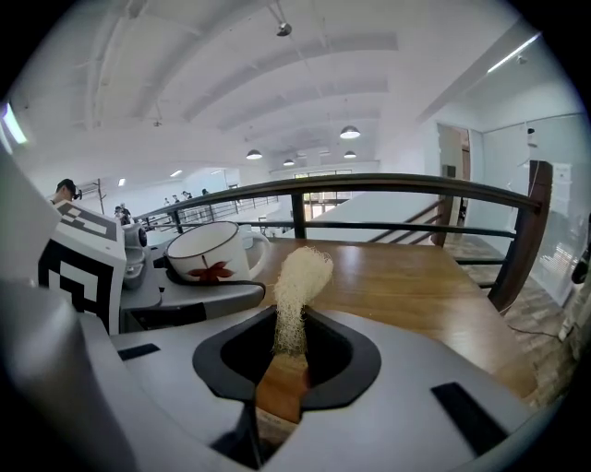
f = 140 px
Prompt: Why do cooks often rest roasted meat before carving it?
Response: Resting helps the meat hold on to more of its juices when it is cut.

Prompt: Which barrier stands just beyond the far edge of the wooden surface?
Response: A dark railing stands just beyond the far edge of the wooden surface.

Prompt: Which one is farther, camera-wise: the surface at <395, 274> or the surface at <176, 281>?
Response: the surface at <395, 274>

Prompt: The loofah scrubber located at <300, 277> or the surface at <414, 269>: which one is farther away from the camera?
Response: the surface at <414, 269>

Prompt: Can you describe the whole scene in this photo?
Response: A gripper-mounted fisheye camera looks out over a wooden surface beside a dark metal railing, in a bright, white-ceilinged indoor space with hanging lamps. In front of the camera is a pale, fibrous scrubber with a brown handle, and a light-coloured mug sits to the left near a block with black-and-white markers. A few people can be made out in the background on the left.

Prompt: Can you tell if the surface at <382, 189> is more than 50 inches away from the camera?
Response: nope

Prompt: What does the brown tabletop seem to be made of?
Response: The tabletop seems to be made of wood, or something with a wood-look finish.

